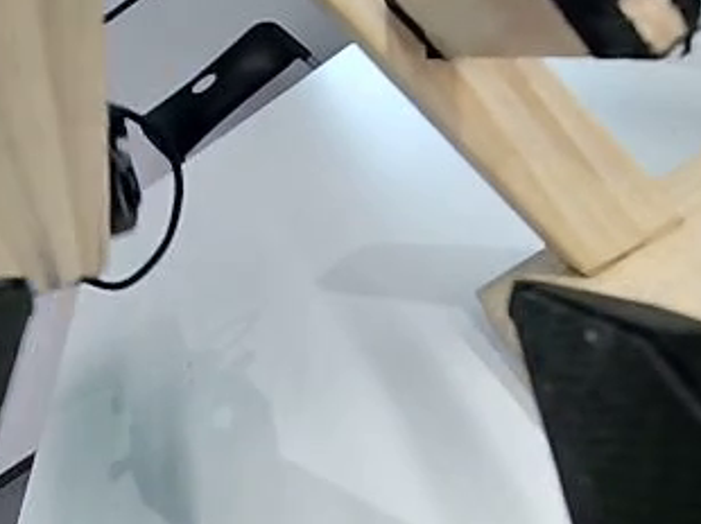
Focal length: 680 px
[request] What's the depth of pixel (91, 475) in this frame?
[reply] It's about 35.7 centimeters away.
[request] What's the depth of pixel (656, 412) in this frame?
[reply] It's about 7.2 centimeters away.
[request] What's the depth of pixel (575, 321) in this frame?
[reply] It's about 8.8 centimeters away.
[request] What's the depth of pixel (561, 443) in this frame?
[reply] It's about 9.3 centimeters away.
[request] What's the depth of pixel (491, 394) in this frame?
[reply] It's about 26.2 centimeters away.
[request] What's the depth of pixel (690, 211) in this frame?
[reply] It's about 25.3 centimeters away.
